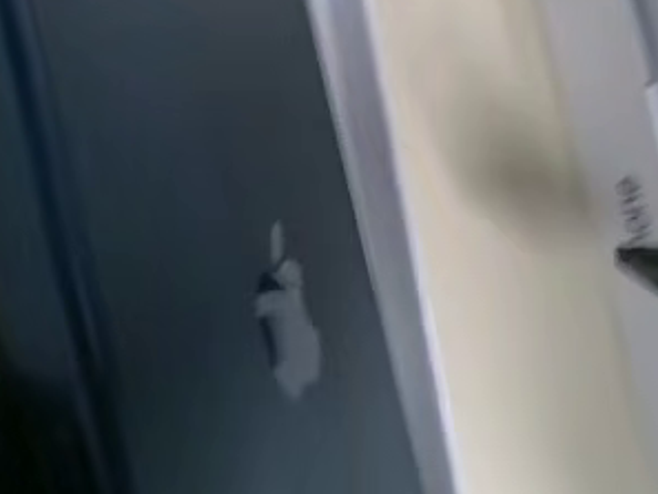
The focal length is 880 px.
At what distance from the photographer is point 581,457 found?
0.221 m

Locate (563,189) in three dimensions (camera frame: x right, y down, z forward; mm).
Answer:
(64, -16, 238)

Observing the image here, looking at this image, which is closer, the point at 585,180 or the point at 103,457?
the point at 103,457

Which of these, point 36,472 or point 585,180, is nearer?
point 36,472

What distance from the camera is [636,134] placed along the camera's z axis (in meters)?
0.246

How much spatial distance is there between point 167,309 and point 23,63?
0.079 ft

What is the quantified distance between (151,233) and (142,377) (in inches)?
0.50

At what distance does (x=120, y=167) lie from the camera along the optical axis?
2.99 inches

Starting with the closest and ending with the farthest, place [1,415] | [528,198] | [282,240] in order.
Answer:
[1,415] → [282,240] → [528,198]

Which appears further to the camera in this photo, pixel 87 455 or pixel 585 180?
pixel 585 180

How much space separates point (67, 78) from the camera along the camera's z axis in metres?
0.072

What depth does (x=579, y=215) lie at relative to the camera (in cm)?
24.2

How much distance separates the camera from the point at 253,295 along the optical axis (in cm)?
9.7

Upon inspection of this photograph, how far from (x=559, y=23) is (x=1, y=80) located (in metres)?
0.210

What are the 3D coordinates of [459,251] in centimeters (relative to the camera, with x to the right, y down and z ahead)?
(2.9, 0.1, 19.2)

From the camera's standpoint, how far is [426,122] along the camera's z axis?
191 mm

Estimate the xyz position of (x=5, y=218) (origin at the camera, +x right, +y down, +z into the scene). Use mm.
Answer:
(-25, -2, 69)

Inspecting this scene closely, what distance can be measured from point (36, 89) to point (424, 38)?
0.140 metres

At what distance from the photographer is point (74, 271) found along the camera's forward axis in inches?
2.72

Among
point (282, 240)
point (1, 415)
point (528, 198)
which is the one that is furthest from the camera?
point (528, 198)

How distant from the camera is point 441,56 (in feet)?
0.663

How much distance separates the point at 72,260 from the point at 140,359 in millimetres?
11
